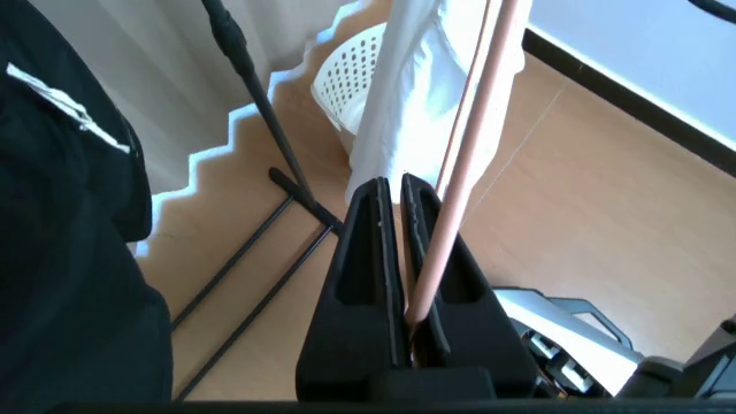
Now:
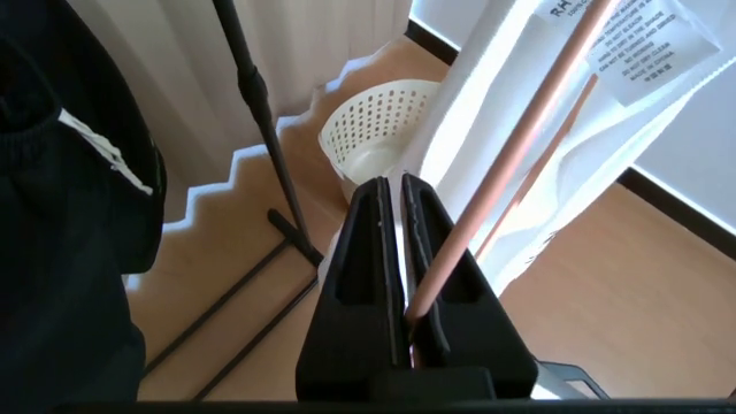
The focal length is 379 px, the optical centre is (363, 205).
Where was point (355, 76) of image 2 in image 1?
[349, 22]
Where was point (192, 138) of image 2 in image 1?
[183, 100]
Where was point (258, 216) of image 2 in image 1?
[259, 176]
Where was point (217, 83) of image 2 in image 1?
[201, 39]
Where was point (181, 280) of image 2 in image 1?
[190, 244]
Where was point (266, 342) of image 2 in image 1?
[279, 297]
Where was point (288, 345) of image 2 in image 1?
[300, 299]
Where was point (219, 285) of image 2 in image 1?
[228, 247]
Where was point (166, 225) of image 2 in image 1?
[170, 192]
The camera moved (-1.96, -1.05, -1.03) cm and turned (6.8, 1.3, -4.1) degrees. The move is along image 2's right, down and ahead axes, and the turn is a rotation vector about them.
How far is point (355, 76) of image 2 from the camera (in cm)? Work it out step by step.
Same point in image 1: (349, 22)
Lens distortion: small
Without the rotation = (349, 22) rotated by (-6.8, -1.3, 4.1) degrees = (352, 74)
Parallax in x = 352 - 355 = -3 px, too small to triangulate
Depth ≈ 154.3 cm
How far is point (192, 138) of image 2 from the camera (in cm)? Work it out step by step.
Same point in image 1: (183, 100)
Lens distortion: small
Without the rotation = (183, 100) rotated by (-6.8, -1.3, 4.1) degrees = (184, 134)
Parallax in x = 184 - 192 = -8 px, too small to triangulate
Depth ≈ 103.3 cm
